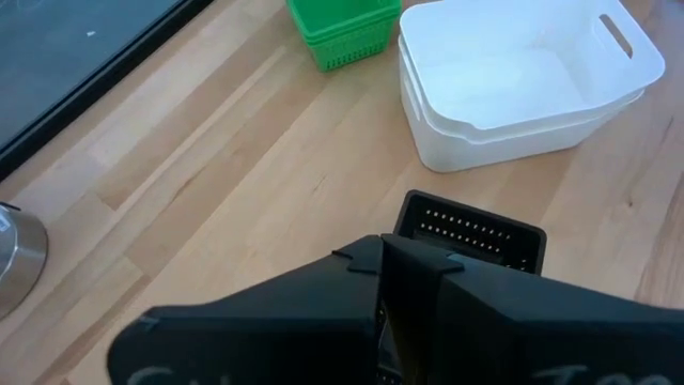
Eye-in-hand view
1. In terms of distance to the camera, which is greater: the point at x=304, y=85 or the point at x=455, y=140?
the point at x=304, y=85
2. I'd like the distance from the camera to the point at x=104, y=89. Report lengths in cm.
approx. 46.3 cm
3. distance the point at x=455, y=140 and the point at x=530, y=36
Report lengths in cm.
approx. 22.7 cm
